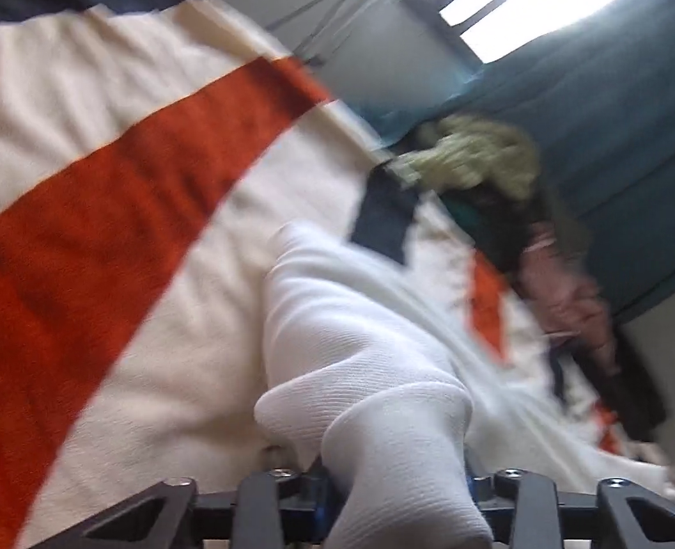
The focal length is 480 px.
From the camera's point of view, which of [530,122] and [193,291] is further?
[530,122]

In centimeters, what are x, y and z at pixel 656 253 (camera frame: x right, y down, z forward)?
(145.1, -14.5, 186.0)

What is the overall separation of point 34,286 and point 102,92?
183mm

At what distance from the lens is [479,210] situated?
1.421 metres

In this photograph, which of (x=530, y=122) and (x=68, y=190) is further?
(x=530, y=122)

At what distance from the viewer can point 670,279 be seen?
191.0 cm

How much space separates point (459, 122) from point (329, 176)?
3.757 ft

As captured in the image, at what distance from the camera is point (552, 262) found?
148.7cm

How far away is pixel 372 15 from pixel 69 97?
1.559 meters

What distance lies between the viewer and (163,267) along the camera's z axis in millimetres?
250

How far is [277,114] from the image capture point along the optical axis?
1.848 feet

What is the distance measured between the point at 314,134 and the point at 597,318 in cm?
137.6

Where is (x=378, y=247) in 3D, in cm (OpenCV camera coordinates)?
(4.7, -3.1, 56.5)

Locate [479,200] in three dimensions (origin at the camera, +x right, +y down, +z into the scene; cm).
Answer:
(42.9, -23.5, 142.6)

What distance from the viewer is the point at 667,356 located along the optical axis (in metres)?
1.772

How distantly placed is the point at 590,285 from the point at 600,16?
3.417ft

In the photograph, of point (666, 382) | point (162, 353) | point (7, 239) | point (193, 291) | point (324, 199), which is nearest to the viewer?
point (7, 239)

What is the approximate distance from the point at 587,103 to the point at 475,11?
560 mm

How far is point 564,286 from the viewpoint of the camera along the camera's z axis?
4.899 feet

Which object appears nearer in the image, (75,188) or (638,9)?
(75,188)

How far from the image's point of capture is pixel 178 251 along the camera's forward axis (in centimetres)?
27.0

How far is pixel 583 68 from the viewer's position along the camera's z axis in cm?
149.4

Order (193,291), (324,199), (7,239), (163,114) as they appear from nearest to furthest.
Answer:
(7,239) → (193,291) → (163,114) → (324,199)
